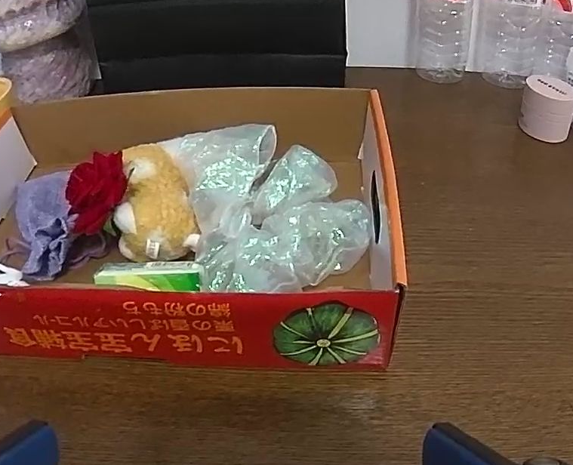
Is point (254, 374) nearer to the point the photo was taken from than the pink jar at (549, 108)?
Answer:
Yes.
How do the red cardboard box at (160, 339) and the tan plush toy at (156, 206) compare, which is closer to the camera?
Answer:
The red cardboard box is closer to the camera.
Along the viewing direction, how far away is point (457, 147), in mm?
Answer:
516 mm, roughly.
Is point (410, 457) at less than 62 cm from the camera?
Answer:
Yes.
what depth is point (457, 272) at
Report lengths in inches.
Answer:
I'd estimate 15.3 in.
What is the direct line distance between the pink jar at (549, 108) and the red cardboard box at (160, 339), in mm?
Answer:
Estimated: 426 mm.
